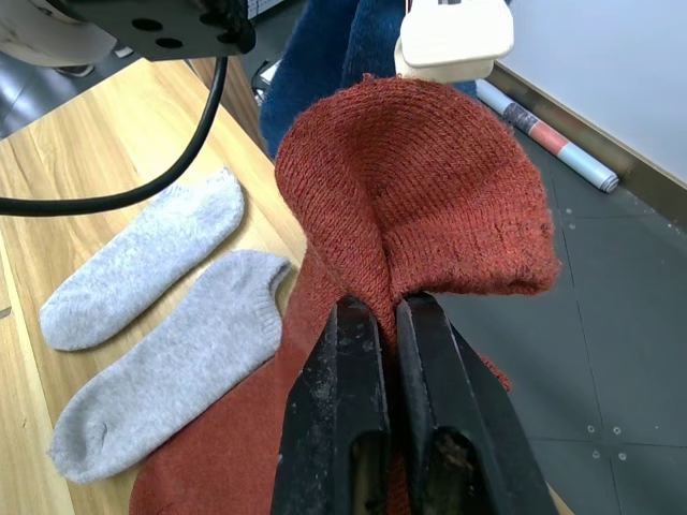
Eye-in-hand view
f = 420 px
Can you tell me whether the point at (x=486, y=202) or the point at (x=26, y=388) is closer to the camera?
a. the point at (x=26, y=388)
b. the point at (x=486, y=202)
b

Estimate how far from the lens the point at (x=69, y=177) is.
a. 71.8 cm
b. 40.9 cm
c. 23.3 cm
b

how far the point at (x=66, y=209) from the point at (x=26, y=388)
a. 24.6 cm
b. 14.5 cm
a

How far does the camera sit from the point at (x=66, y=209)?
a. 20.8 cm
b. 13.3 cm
b

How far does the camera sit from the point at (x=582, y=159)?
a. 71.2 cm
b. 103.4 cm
b

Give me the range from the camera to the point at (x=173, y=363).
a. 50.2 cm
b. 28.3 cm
b

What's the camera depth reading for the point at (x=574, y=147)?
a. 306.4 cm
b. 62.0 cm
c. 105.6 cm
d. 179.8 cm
c

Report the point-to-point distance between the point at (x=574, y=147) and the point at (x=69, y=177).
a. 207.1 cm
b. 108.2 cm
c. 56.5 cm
b

